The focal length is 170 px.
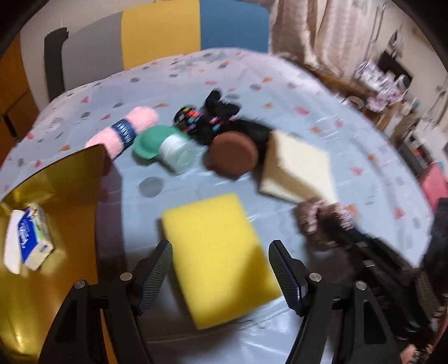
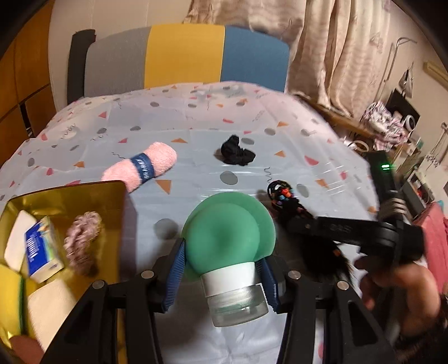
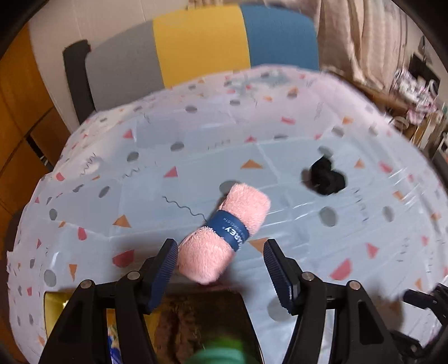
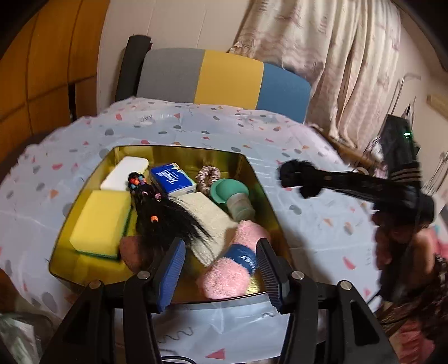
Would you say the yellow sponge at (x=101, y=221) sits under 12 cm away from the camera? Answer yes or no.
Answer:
no
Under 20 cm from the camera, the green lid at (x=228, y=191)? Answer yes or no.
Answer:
no
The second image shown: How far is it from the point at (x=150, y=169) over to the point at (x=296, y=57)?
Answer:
approximately 117 cm
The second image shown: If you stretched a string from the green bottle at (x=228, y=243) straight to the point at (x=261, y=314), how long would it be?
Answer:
approximately 5 cm
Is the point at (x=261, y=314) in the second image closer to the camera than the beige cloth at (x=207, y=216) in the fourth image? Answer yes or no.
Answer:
yes
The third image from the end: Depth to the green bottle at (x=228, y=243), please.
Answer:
approximately 9 cm
